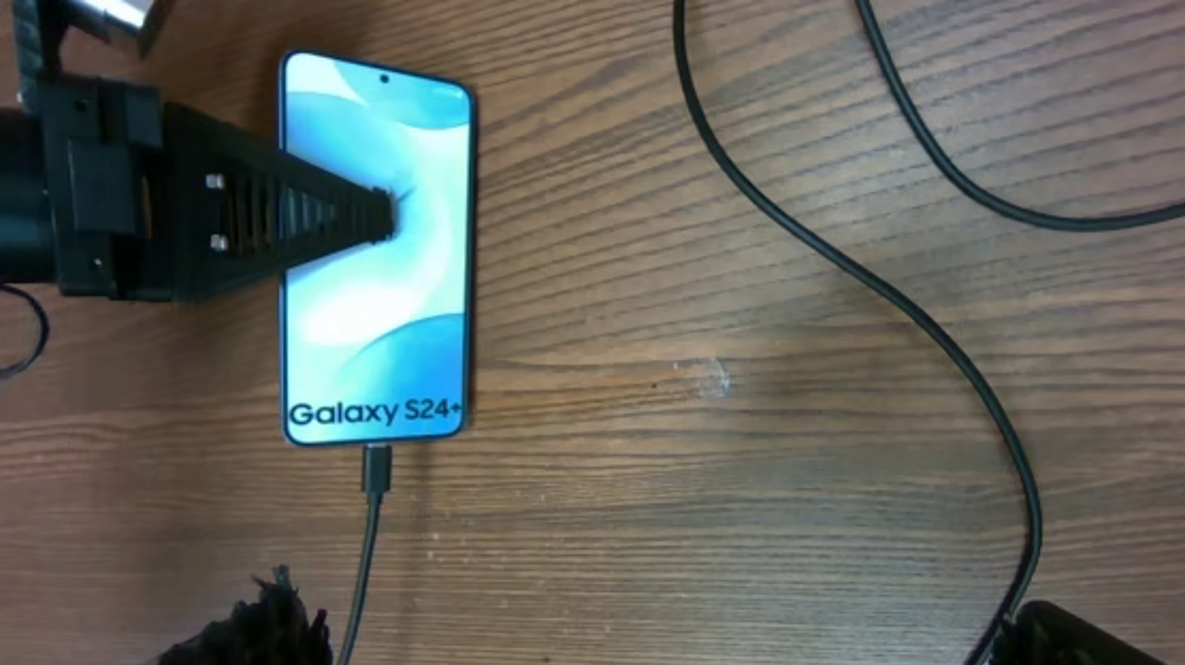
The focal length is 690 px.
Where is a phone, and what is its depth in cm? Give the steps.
Location: (376, 120)
Edges: (377, 65), (377, 440)
Span in pixels = 440 - 65 = 375 px
Actual span: about 16.0 cm
Depth = focal length * actual span / span in pixels = 690 * 16.0 / 375 = 29.4 cm
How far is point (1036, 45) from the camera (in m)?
0.249
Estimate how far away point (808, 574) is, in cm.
29.9
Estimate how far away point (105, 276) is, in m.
0.217
